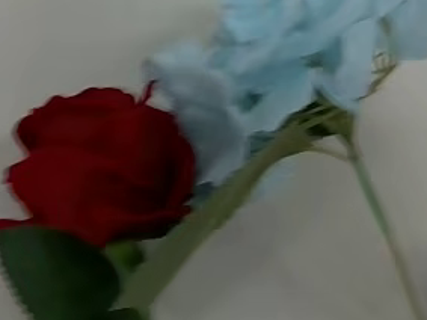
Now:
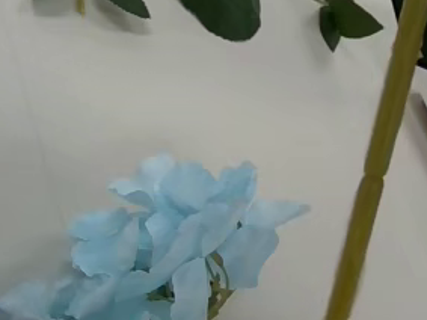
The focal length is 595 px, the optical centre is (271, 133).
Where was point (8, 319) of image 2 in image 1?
[164, 73]
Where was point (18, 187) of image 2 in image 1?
out of view
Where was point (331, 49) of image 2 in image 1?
out of view
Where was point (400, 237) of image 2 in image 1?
out of view
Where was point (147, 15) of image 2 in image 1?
out of view
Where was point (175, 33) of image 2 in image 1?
out of view
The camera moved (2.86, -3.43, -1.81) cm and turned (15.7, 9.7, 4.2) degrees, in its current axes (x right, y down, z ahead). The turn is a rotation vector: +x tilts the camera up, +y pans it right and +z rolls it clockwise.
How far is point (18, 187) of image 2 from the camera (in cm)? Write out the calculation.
Same point in image 1: out of view, so can't triangulate
Estimated depth: about 34.5 cm
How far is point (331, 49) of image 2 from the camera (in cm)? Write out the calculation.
Same point in image 1: out of view, so can't triangulate
Estimated depth: about 62.5 cm
